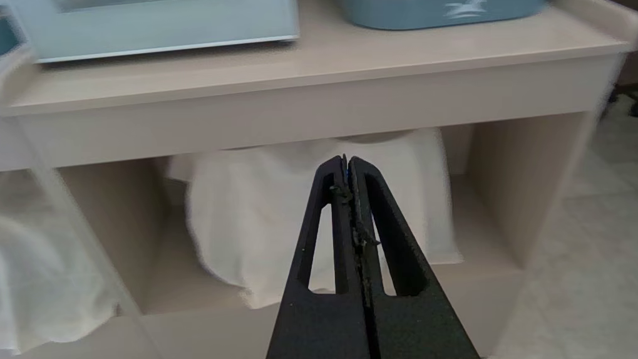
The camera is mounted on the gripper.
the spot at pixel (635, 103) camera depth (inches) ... 75.5
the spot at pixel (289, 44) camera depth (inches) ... 24.2
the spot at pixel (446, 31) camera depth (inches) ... 24.7
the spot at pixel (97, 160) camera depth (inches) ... 23.1
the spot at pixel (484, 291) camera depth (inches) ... 35.2
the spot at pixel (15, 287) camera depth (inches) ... 31.3
